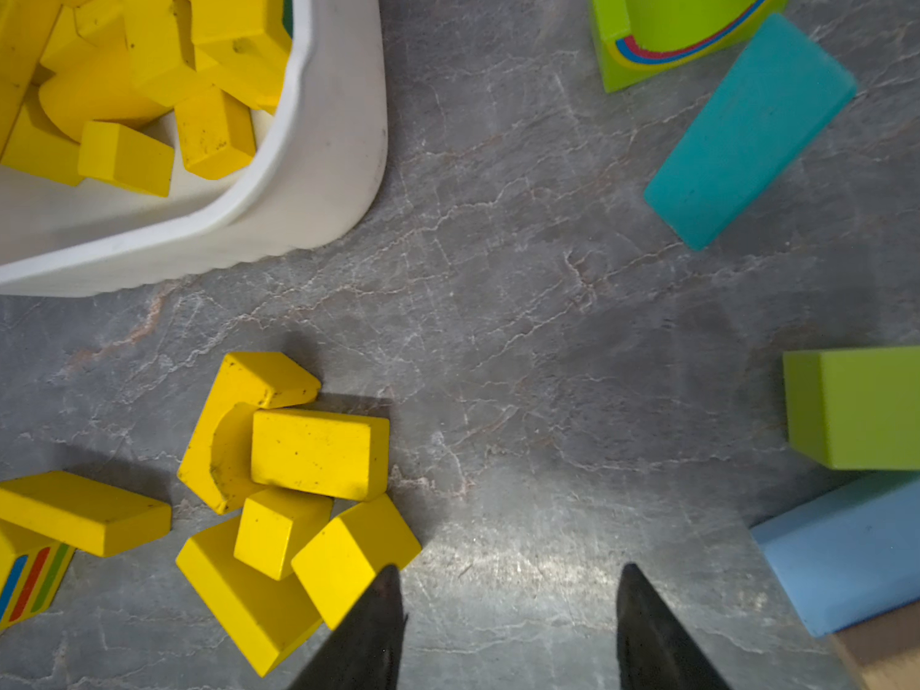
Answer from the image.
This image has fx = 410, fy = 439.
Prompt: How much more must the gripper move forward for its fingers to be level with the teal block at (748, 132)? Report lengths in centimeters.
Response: 7.4 centimeters

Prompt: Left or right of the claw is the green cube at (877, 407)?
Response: right

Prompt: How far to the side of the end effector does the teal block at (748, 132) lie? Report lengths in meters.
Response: 0.070 meters to the right

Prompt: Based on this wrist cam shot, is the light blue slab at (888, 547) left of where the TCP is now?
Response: no

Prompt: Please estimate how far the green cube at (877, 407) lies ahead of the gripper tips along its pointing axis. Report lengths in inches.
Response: 1.2 inches

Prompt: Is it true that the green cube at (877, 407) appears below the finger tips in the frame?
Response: no

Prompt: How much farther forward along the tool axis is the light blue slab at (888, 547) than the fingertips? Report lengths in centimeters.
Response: 2.3 centimeters

